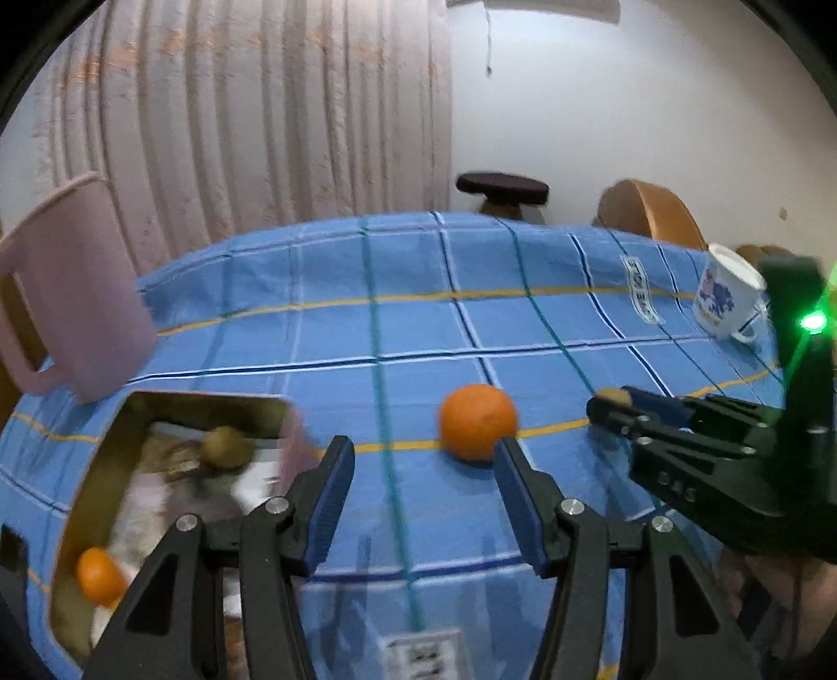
Query: Looking from the camera, should the label 'the orange at x=479, y=421 is on the right of the small fruit at x=615, y=395' be rejected?
1. yes 2. no
Result: 1. yes
Query: In a per-half count of items, which half's total, right or left, does the small fruit at x=615, y=395 add to?
1. right 2. left
Result: 1. right
Query: If the camera were level and pointing due south, would the open tin box at x=210, y=400 be toward the east or west?
1. east 2. west
Result: 1. east
